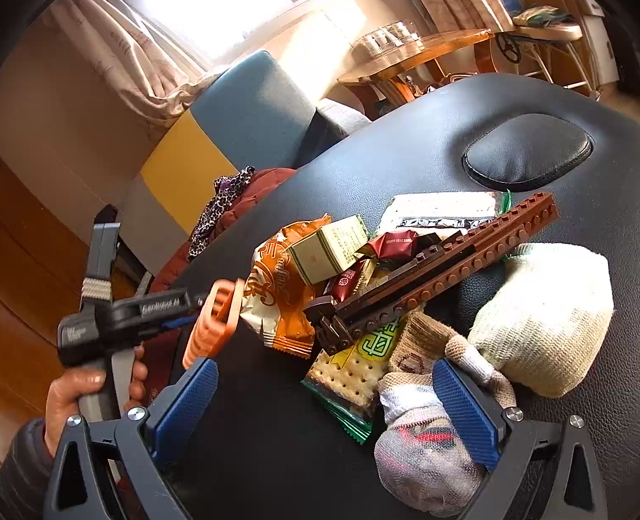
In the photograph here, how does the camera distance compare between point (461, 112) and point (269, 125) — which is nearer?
point (461, 112)

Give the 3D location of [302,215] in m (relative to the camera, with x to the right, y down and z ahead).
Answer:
(-0.022, -0.058, 0.335)

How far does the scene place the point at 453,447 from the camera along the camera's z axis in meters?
0.068

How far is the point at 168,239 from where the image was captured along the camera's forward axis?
1079mm

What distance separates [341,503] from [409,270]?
140 mm

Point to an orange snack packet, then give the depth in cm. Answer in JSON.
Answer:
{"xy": [279, 307], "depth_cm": 20.1}

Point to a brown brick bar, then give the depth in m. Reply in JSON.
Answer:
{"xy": [451, 269], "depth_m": 0.117}

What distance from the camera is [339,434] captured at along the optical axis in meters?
0.131

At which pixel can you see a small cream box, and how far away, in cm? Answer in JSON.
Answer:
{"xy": [330, 250], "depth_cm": 15.5}

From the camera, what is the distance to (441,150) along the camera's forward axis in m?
0.247

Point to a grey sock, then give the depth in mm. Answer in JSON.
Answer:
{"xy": [418, 446], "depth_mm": 76}

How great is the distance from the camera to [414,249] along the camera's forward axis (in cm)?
14.2

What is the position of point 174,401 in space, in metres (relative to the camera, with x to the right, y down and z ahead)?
(-0.051, 0.048, 0.070)

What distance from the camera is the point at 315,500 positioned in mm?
106

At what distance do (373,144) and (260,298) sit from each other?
0.900 feet

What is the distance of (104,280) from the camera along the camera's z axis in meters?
0.153

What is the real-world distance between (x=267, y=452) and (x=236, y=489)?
50mm

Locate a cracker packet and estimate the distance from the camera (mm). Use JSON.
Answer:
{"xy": [351, 378], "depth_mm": 131}

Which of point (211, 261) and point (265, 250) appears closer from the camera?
point (265, 250)

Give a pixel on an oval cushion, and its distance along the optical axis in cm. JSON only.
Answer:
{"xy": [527, 147], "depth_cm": 17.2}

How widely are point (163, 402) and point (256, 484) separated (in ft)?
0.434

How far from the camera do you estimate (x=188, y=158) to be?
2.969ft

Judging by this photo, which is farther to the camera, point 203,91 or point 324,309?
point 203,91
